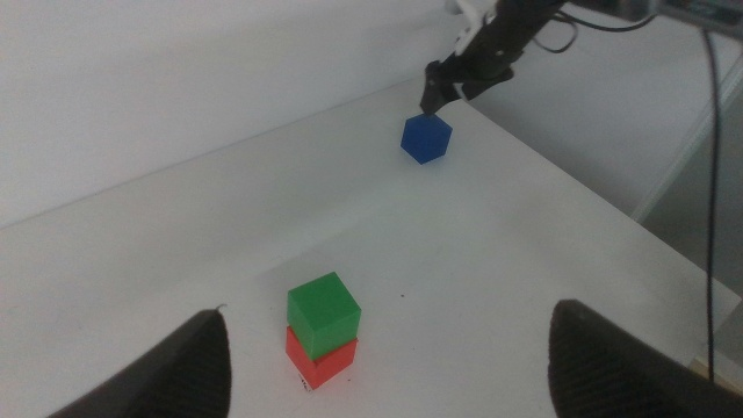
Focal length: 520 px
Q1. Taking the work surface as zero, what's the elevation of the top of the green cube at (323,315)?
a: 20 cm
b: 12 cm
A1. b: 12 cm

